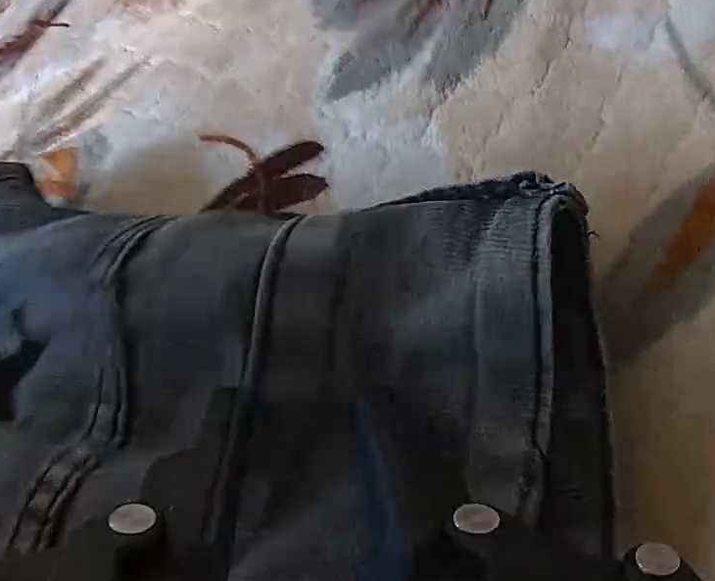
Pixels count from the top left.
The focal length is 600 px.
Looking through the camera, pixel (151, 26) is about 31.8 centimeters away.
The scene depth at pixel (411, 224) is 13.1 centimeters.
From the viewpoint of this photo, pixel (211, 363) is 13.6 centimeters away.
Comparing pixel (384, 349) with pixel (438, 96), the nearer to the camera is pixel (384, 349).
Judging by eye, pixel (610, 364) is 13.4 centimeters from the camera.
Pixel (211, 363) and pixel (610, 364) sit about 9.4 centimeters from each other.
Pixel (647, 209) sits 14.9 centimeters from the camera.
